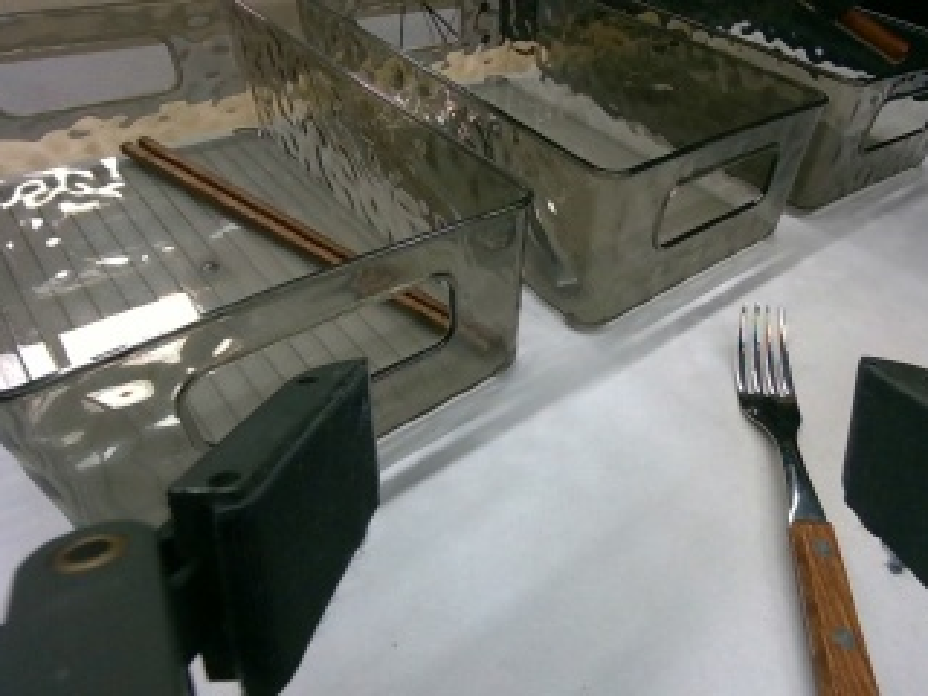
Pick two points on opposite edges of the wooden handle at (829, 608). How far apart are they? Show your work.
Physical span: about 1.5 cm
Endpoints: (804, 615), (855, 603)
Span in the image = sqrt((855 - 804)^2 + (615 - 603)^2) = 52 px
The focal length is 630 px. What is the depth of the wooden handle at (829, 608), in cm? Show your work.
Depth = focal length * physical span / span in the image = 630 * 1.5 / 52 = 18.2 cm
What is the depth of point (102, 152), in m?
0.337
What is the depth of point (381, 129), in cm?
26.5
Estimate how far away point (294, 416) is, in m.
0.076
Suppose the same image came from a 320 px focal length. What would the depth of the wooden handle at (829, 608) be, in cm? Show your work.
Depth = focal length * physical span / span in the image = 320 * 1.5 / 52 = 9.2 cm
